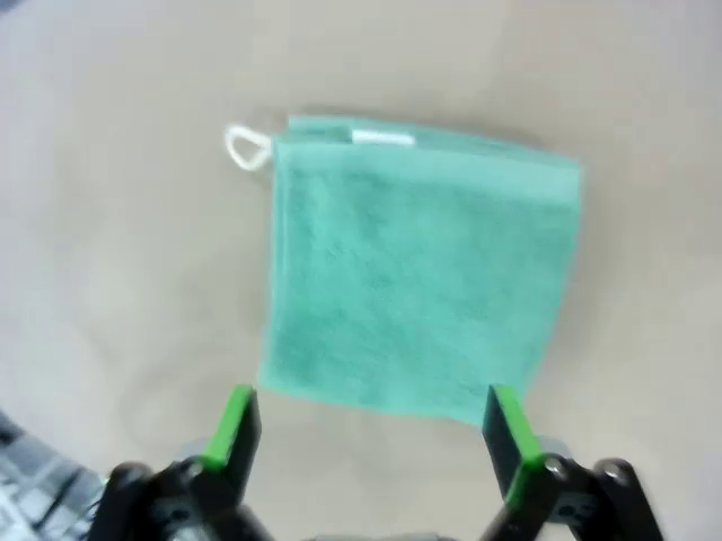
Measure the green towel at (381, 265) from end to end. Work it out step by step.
True size ~ 18.7 cm
Endpoints: (271, 250), (563, 292)
Size in pixels = sqrt((563 - 271)**2 + (292 - 250)**2) = 295 px
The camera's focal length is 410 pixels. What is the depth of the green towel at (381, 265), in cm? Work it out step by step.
Distance from the camera = focal length * true size / size in pixels = 410 * 18.7 / 295 = 26.0 cm
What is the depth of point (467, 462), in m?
0.29
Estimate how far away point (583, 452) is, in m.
0.27
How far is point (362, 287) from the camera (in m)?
0.25
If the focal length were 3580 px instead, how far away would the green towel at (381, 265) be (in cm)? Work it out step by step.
Distance from the camera = focal length * true size / size in pixels = 3580 * 18.7 / 295 = 226.9 cm
